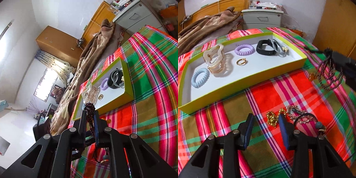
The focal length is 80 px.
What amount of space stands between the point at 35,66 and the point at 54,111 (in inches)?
66.53

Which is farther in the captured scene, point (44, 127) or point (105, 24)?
point (105, 24)

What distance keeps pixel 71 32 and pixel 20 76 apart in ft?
7.115

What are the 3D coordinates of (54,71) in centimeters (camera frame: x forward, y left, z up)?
(270.8, 118.8, 59.6)

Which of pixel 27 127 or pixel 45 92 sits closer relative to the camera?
pixel 27 127

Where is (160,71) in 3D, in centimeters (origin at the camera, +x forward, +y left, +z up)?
(12.1, -14.3, 3.7)

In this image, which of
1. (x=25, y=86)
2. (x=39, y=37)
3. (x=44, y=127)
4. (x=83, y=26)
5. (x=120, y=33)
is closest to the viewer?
(x=44, y=127)

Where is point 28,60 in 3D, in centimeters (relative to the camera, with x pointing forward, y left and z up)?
(220.6, 207.0, 98.5)

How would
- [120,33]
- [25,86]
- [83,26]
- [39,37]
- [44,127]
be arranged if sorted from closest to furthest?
[44,127] → [120,33] → [83,26] → [39,37] → [25,86]

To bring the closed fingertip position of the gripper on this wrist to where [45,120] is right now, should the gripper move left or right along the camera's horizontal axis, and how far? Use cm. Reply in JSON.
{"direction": "left", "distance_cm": 10.5}

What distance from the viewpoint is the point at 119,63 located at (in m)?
0.261

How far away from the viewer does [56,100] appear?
2455mm

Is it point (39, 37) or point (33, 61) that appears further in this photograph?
point (33, 61)

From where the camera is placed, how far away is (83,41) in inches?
73.51

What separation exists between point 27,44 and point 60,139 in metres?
2.830

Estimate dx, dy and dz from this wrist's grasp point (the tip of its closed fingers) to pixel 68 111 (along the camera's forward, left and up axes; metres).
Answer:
(0.537, 0.173, -0.141)

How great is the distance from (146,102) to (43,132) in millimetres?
213

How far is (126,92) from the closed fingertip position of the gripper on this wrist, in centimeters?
8.2

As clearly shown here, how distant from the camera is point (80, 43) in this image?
1.870 metres

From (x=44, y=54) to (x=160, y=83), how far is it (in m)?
3.103

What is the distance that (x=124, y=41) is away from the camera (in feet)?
2.302

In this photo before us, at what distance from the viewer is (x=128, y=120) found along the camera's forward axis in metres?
0.148

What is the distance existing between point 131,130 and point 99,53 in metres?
0.658

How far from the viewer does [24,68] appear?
219.1cm

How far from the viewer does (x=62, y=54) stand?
7.079 ft

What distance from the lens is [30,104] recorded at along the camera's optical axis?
8.025ft

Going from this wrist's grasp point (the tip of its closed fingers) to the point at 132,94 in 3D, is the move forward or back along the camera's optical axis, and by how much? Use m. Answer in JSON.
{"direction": "forward", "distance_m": 0.033}
